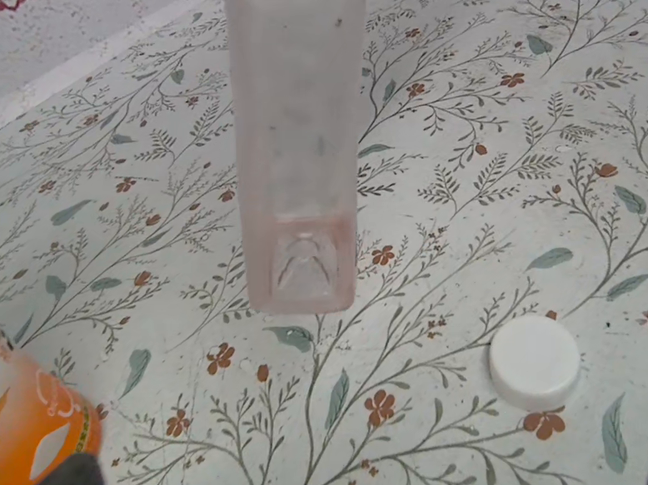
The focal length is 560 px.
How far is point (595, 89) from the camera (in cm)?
40.1
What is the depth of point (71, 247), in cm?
40.4
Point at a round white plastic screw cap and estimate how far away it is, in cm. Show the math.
Position in the image: (530, 348)
Opposite edges: (489, 363), (580, 363)
Size in pixels = 580 - 489 = 91 px
Actual size ~ 4.0 cm
Depth = focal length * actual size / size in pixels = 560 * 4.0 / 91 = 24.6 cm
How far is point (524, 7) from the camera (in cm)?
50.8
